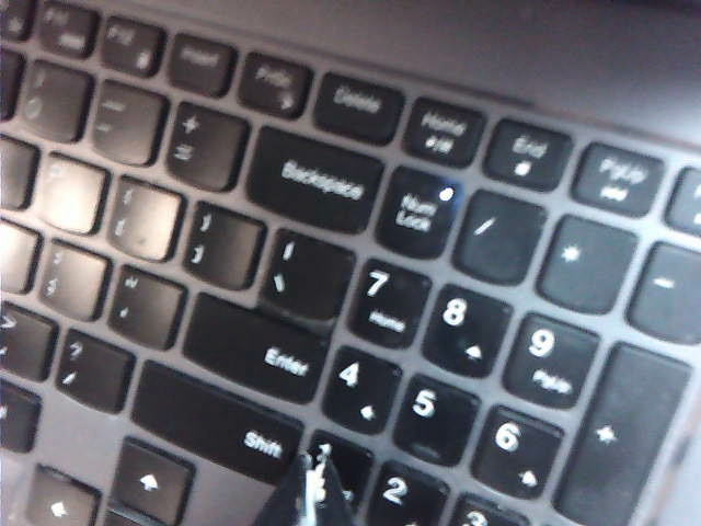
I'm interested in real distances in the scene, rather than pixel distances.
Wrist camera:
For the log: distance between pixel 156,462 and pixel 437,233? Answer: Estimated: 8.1 centimeters.
How far is it from pixel 2,182 over to pixel 390,160? Answer: Close to 9.2 centimeters.
What distance separates pixel 390,160 from the camera? Answer: It's roughly 9.6 centimeters from the lens.
Along the viewing direction, how far away is pixel 369,459? Answer: I'd say 10.1 centimeters.
From where the camera stands, is pixel 615,138 or pixel 156,462 closer? Answer: Should be pixel 615,138.
